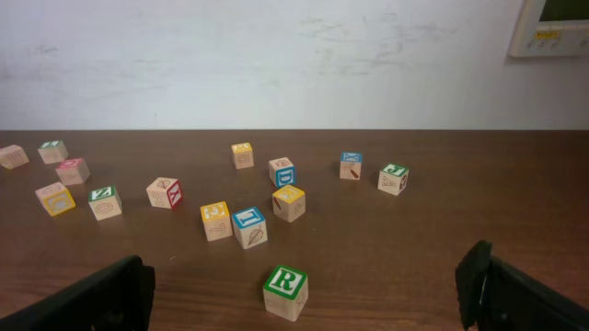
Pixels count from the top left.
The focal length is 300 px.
Question: Please tell me if, in the camera image, the end effector must shift up or down to be aimed at the green-topped cube at (x=287, y=284).
Answer: down

Question: lateral delta fingertips to the green-topped cube at (x=287, y=284)
Give it in centimeters. Leave out the unit. Positive means right.
Answer: -0.4

Question: What is the remaining forward travel for the fingers to reach the green-topped cube at (x=287, y=284) in centimeters? Leave out the unit.
Answer: 11.9

